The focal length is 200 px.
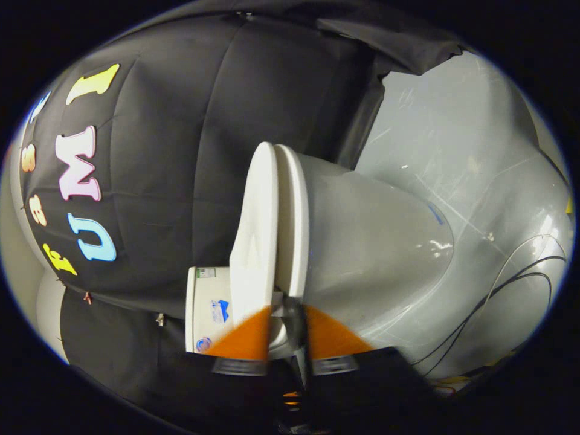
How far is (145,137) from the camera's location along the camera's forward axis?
1.606 feet

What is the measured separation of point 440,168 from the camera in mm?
359

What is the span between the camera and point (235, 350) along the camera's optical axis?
0.245ft

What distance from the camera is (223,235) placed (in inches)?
32.48

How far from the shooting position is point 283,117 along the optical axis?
1.941 ft

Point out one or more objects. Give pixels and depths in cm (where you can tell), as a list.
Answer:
- grey-white bowl (373,248)
- seat (293,223)
- tank (207,309): 45.2 cm
- grey glossy floor (458,157)

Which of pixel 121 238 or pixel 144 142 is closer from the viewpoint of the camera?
pixel 144 142

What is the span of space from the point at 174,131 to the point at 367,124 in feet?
2.17

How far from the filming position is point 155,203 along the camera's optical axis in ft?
2.13

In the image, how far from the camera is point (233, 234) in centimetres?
83.2

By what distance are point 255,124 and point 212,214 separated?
0.43 m

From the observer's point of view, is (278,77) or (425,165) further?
(278,77)

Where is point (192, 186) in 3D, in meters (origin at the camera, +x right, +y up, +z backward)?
(-0.356, 0.132, -0.658)

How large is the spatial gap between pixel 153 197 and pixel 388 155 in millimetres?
841

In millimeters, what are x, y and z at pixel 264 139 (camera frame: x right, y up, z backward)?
(-85, 307, -625)

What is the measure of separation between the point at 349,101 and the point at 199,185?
2.182ft

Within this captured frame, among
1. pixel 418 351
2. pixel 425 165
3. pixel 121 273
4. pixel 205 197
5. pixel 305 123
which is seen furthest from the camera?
pixel 121 273

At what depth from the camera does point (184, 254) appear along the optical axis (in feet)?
2.71
